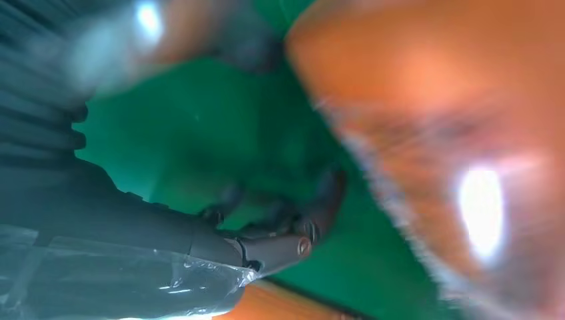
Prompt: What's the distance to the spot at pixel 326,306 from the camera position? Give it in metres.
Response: Measured from the camera, the spot at pixel 326,306 is 0.243 m away.

